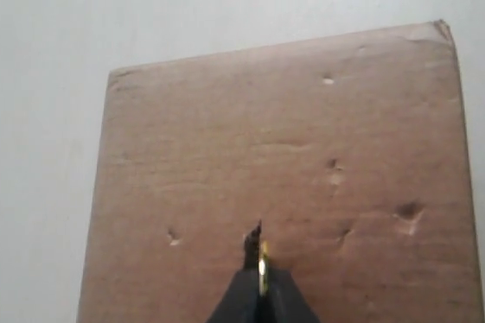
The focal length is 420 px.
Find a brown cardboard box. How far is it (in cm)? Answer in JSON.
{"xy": [329, 138], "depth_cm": 14.0}
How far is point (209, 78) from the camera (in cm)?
16.2
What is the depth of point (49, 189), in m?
0.310
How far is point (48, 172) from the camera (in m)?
0.314
